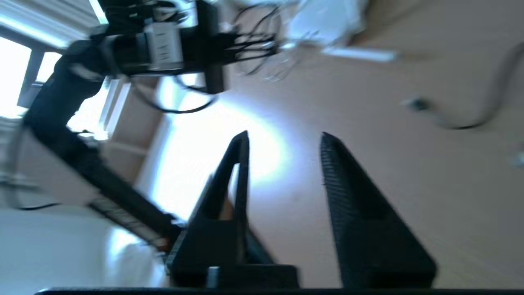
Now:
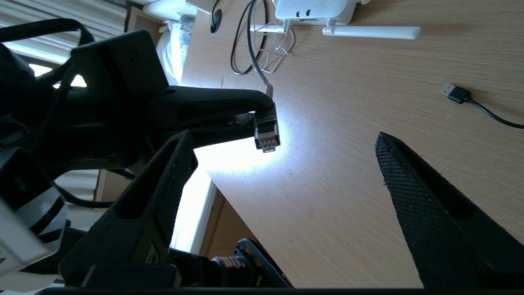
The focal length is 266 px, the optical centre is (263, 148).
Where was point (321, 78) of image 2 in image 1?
[317, 89]
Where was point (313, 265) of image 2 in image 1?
[292, 239]
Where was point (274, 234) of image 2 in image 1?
[262, 215]
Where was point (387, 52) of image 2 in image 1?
[369, 72]
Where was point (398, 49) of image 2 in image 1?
[376, 70]
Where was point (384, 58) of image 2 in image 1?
[366, 76]
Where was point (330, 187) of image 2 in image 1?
[313, 174]
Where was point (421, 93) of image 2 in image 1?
[388, 103]
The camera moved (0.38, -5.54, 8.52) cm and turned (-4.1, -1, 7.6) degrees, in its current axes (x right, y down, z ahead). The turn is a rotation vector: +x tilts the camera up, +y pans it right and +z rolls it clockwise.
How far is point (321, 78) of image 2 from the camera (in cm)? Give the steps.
In image 1: (317, 89)
Lens distortion: small
Corrected for the turn = (317, 89) rotated by (4.1, 1, -7.6) degrees = (313, 61)
Disparity in y = 61 - 78 = -17 px
Pixels from centre = 61 - 148 = -87 px
Depth = (focal length * move down - pixels from centre * move ahead) / disparity = (266 * (-5.54) - (-87) * 8.52) / (-17) = (-1473.64 - (-741.24)) / (-17) = -732.4 / (-17) = 43.1 cm
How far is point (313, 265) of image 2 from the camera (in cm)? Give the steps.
In image 1: (292, 239)
Lens distortion: small
Corrected for the turn = (292, 239) rotated by (4.1, 1, -7.6) degrees = (306, 214)
Disparity in y = 214 - 265 = -51 px
Pixels from centre = 214 - 148 = 66 px
Depth = (focal length * move down - pixels from centre * move ahead) / disparity = (266 * (-5.54) - 66 * 8.52) / (-51) = (-1473.64 - 562.32) / (-51) = -2035.96 / (-51) = 39.9 cm
